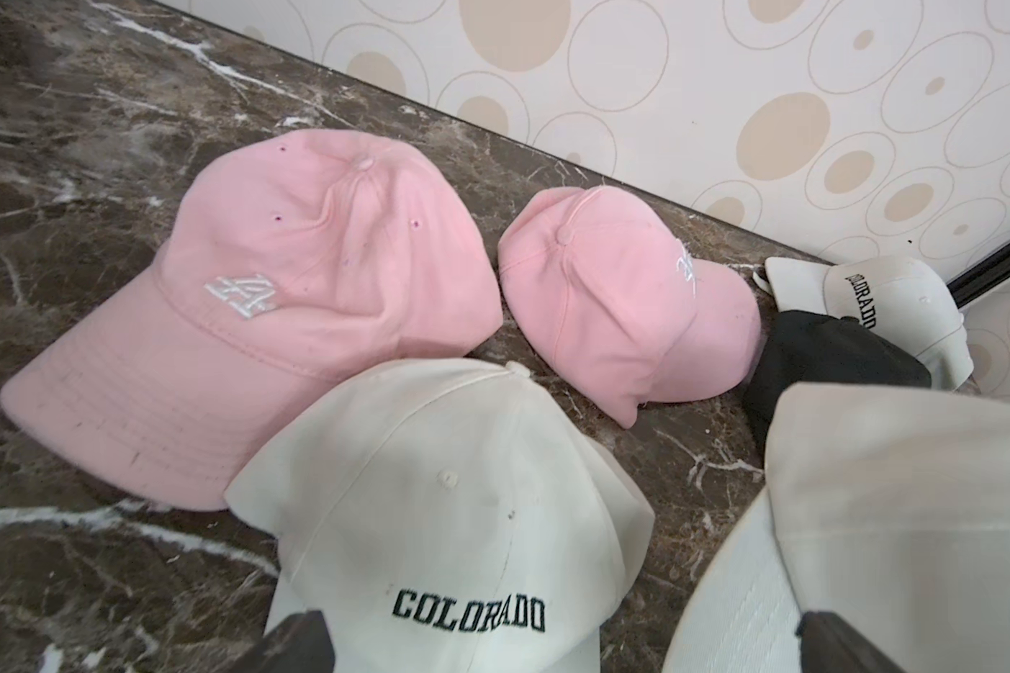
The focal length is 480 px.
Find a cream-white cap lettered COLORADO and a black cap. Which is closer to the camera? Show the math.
Cream-white cap lettered COLORADO: at (885, 291), depth ≈ 52.5 cm
Black cap: at (818, 348), depth ≈ 42.1 cm
Depths: 42.1 < 52.5
Closer to the camera: black cap
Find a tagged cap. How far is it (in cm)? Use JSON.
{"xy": [319, 270], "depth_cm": 28.2}
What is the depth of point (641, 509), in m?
0.296
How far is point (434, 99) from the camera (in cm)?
51.8
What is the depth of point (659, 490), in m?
0.369
